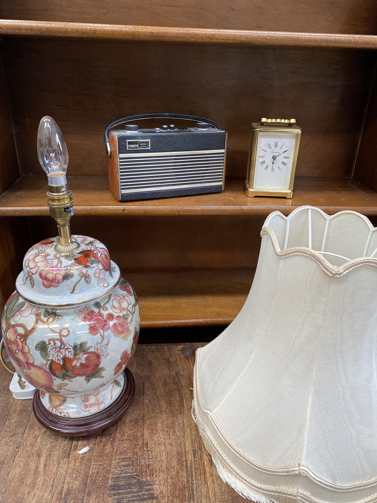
is the lamp lid closer than 0.3m to the camera
=> no
Could you estimate how far the portable radio is from the camera (m)? A rough figure will do.
=> The distance from the camera to the portable radio comes out to 0.85m.
Distance from camera: which is greater, the clock white dial @ column 274, row 160 or the brass lamp fitting?
=> Depth comparison of the clock white dial @ column 274, row 160 and the brass lamp fitting: the farther is the clock white dial.
Looking at this photo, what's the depth of point column 334, row 299 (m)? A rough figure will do.
=> Point column 334, row 299 appears at a camera distance of 0.48m.
depth of point column 121, row 346
Answer in m. A rough figure will do.
=> The depth of point column 121, row 346 is 0.72m.
Depth of point column 261, row 379 from the viewer (m)? A rough figure will do.
=> The z-distance from the camera to point column 261, row 379 is 0.53m.
Next, the distance between the lamp lid @ column 67, row 273 and the brass lamp fitting @ column 62, row 216. Answer in m. A rough figure will do.
=> A string stretched from the lamp lid @ column 67, row 273 to the brass lamp fitting @ column 62, row 216 would measure 0.08m.
